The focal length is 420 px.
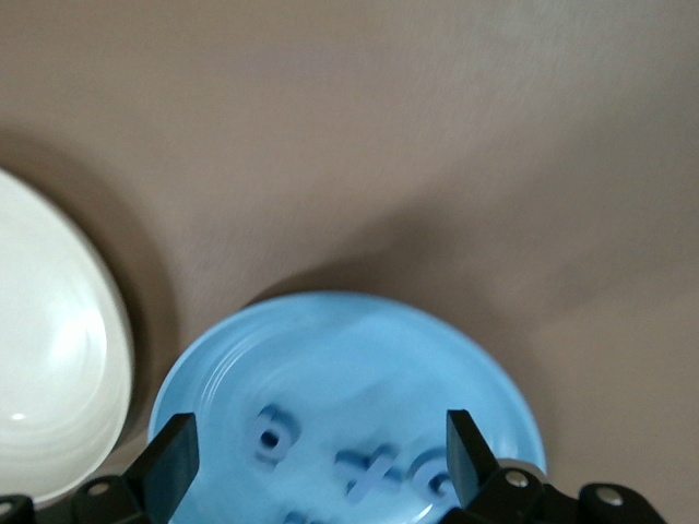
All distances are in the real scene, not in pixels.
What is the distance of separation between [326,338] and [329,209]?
66mm

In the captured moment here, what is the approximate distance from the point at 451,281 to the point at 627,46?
12.7 cm

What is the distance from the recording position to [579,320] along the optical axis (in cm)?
21.0

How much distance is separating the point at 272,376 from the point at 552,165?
17.4 centimetres

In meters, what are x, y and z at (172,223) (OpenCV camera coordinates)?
(-0.095, -0.022, 0.223)

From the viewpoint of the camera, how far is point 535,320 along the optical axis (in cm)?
21.3

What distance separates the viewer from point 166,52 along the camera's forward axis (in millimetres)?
202

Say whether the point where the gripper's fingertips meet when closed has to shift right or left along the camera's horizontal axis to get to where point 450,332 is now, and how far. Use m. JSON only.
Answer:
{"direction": "right", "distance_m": 0.058}

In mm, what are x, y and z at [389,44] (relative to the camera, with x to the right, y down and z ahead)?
(17, -99, 190)

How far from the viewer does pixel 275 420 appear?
22.9 centimetres

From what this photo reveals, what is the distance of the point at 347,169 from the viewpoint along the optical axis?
20.6cm

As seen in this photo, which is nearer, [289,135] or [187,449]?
[187,449]

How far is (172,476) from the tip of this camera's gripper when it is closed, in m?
0.057

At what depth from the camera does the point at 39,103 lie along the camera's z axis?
216mm

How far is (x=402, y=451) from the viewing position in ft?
0.757

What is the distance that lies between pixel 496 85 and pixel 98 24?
19.1 centimetres

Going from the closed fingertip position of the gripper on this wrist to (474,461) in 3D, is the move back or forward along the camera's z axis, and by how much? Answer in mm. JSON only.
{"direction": "back", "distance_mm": 49}

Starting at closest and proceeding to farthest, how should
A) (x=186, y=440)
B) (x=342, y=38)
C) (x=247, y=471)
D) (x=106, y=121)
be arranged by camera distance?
(x=186, y=440) < (x=342, y=38) < (x=106, y=121) < (x=247, y=471)

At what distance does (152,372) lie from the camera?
248 mm

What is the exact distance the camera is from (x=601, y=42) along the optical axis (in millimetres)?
179

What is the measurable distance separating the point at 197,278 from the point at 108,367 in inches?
2.83

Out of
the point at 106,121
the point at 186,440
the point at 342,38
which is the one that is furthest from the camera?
the point at 106,121

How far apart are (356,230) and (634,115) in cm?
13.5

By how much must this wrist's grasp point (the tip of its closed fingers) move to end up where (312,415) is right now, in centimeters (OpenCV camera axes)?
(-1.1, 2.3, 6.8)

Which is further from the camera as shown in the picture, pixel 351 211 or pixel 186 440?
pixel 351 211

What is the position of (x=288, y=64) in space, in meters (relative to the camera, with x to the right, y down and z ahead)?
(-0.029, -0.093, 0.197)
